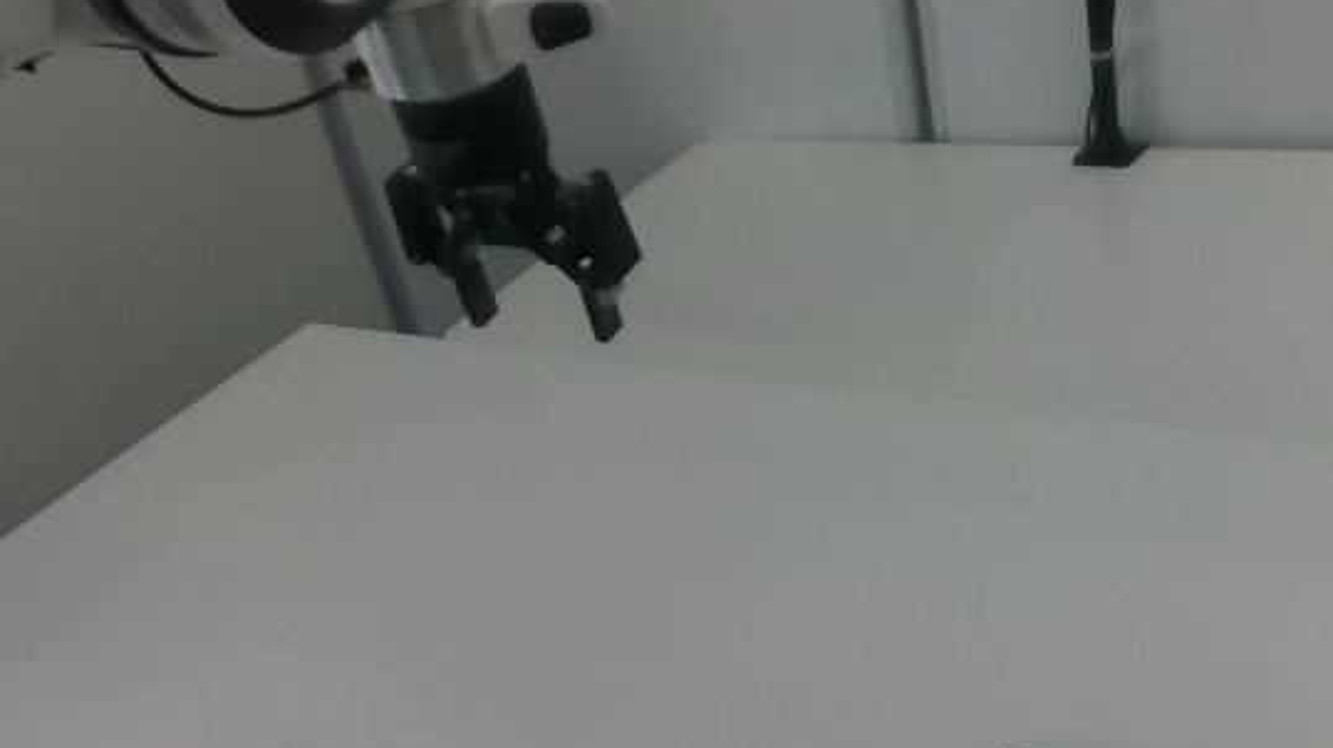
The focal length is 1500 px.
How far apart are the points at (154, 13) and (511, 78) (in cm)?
18.6
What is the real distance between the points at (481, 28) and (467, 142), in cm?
6.2
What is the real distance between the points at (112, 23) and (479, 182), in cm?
19.1
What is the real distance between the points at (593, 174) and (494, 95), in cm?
6.8
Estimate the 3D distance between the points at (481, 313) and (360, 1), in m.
0.27
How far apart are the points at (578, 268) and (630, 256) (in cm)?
3.0
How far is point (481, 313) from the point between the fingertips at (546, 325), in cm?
4.4
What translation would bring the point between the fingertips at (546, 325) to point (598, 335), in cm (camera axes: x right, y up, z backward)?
3.6, -0.9, 3.1
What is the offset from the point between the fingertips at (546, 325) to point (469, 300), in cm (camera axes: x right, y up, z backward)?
-4.6, 1.5, 0.1
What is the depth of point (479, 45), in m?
0.77
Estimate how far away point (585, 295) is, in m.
0.86
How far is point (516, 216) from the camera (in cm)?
83.9
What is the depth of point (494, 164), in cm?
80.6
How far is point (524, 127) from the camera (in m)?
0.81
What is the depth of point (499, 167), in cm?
80.8
